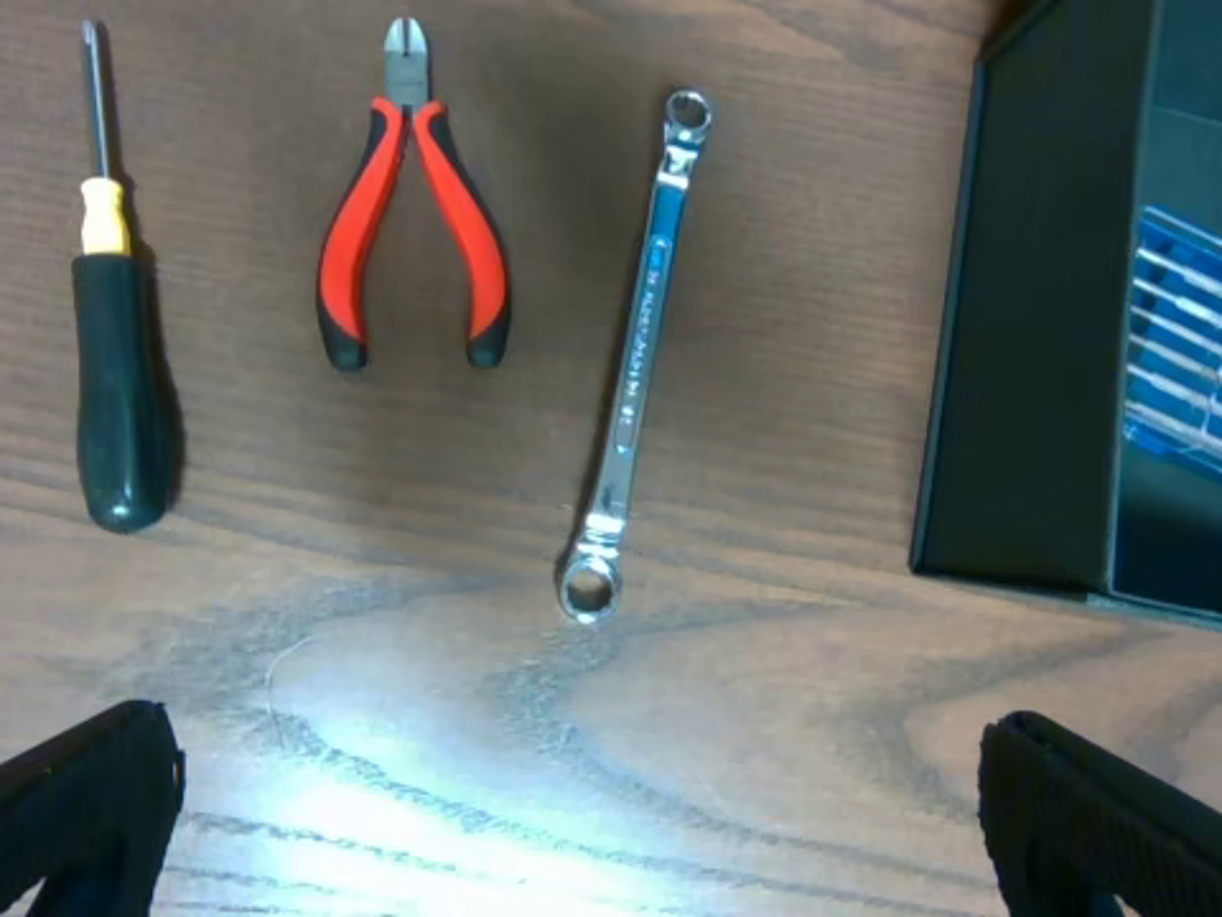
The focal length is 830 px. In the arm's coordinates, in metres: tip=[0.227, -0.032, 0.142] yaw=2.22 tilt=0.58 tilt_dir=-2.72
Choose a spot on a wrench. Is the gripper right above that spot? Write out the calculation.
Wrench: pixel (591, 564)
Where the gripper would land: (504, 628)
Gap right in the image ≈ 0.025 m
Gap up in the image ≈ 0.020 m
Image right, in the arm's axes = (cos(yaw), sin(yaw)) = (cos(2.22), sin(2.22)) = (-0.605, 0.797)
Image up, in the arm's axes = (-sin(yaw), cos(yaw)) = (-0.797, -0.605)
Move = gap right × image right + gap up × image up = 0.025 × (-0.605, 0.797) + 0.020 × (-0.797, -0.605) = (-0.031, 0.008) m
Target = tip + move = (0.227, -0.032) + (-0.031, 0.008) = (0.196, -0.024) m
Length of the move = √((-0.031)² + 0.008²) = 0.032 m
Lined up (within 0.02 m)? 0.032 ≥ 0.02, so no
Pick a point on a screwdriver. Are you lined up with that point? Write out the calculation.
Screwdriver: pixel (123, 444)
Where the gripper would land: (504, 628)
Gap right in the image ≈ -0.103 m
Gap up in the image ≈ 0.050 m
Image right, in the arm's axes = (cos(yaw), sin(yaw)) = (cos(2.22), sin(2.22)) = (-0.605, 0.797)
Image up, in the arm's axes = (-sin(yaw), cos(yaw)) = (-0.797, -0.605)
Move = gap right × image right + gap up × image up = -0.103 × (-0.605, 0.797) + 0.050 × (-0.797, -0.605) = (0.022, -0.112) m
Target = tip + move = (0.227, -0.032) + (0.022, -0.112) = (0.249, -0.144) m
Length of the move = √(0.022² + (-0.112)²) = 0.114 m
Lined up (within 0.02 m)? 0.114 ≥ 0.02, so no
